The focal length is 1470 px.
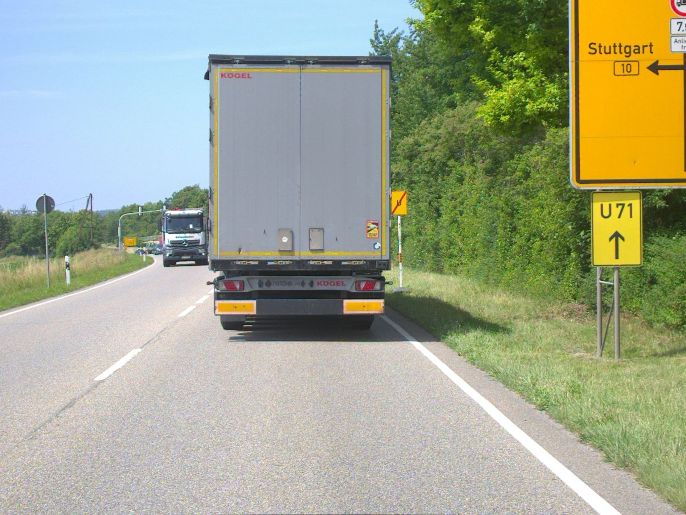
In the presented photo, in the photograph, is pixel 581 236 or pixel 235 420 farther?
pixel 581 236

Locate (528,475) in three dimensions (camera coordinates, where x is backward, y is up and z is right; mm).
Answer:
(-9405, -1382, 1186)

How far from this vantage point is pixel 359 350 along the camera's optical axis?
1945 centimetres

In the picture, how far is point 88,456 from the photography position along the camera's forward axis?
1008cm

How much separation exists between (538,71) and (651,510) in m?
31.5

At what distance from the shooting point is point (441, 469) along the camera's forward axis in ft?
31.9

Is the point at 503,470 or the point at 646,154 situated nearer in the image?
the point at 503,470

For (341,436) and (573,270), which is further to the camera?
(573,270)

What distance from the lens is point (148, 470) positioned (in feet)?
31.6

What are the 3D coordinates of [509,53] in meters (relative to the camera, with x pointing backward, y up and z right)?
(-40.56, 5.58, 4.58)

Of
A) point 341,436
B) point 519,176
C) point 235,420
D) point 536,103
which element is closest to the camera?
point 341,436

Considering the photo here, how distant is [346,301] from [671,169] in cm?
555

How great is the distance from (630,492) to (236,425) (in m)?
3.89

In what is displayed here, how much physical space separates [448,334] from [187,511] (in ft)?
46.0

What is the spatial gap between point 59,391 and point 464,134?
112ft

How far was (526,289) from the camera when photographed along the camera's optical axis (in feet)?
113

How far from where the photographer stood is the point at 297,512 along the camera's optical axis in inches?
323

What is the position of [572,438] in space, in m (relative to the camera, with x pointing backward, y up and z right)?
(-11.28, -1.38, 1.75)

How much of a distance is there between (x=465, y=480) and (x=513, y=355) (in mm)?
9319

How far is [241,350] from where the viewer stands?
1947cm

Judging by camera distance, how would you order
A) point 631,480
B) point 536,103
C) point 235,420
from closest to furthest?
1. point 631,480
2. point 235,420
3. point 536,103

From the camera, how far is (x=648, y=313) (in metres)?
22.8

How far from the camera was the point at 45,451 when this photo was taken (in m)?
10.3
